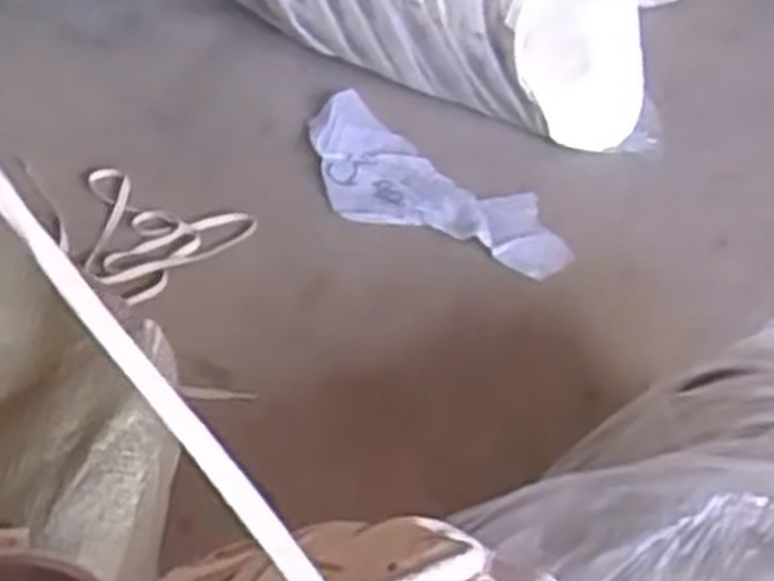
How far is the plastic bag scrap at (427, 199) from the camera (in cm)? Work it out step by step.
Edges: (309, 123), (561, 269)
Actual size ≈ 27.2 cm
Apparent size = √((561 − 309)² + (269 − 123)²) = 291 px
Focal length ≈ 1080 px
Depth = focal length × actual size ÷ apparent size = 1080 × 27.2 ÷ 291 = 100.9 cm
